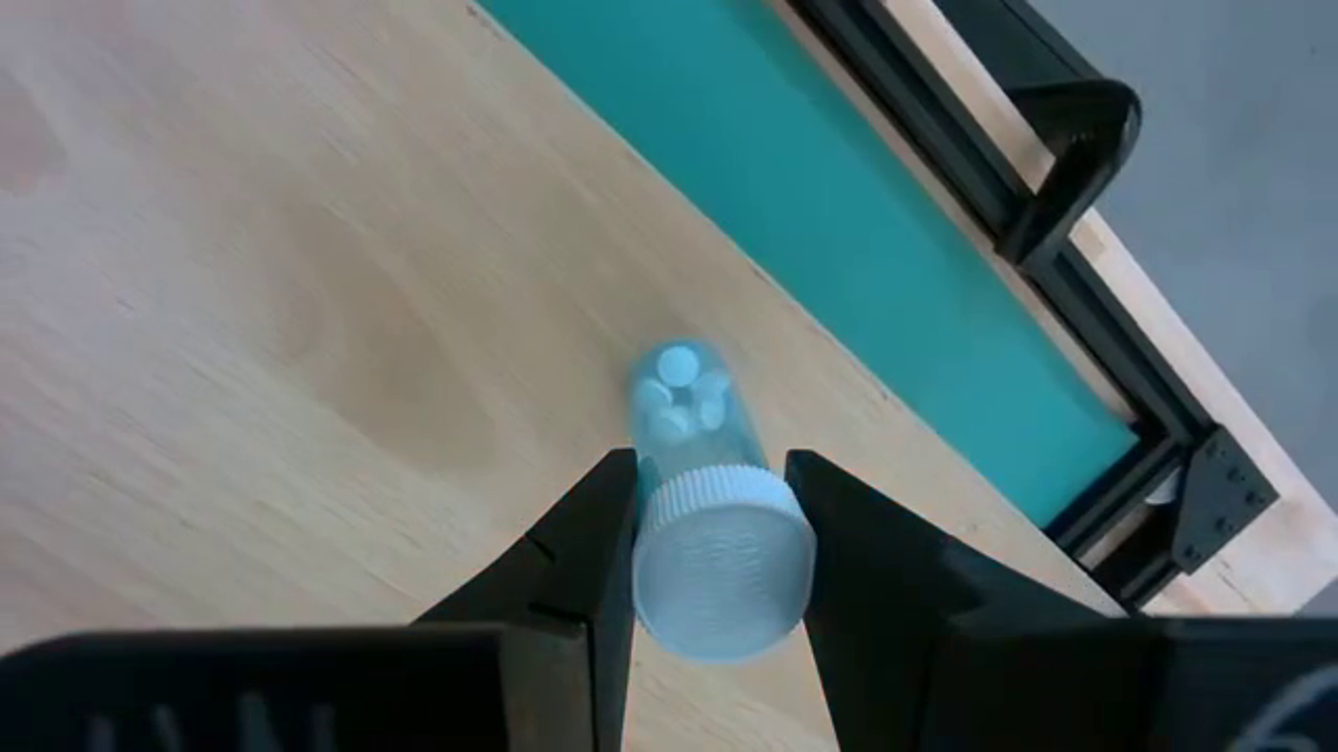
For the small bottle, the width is 20 millimetres.
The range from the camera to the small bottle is 83 millimetres.
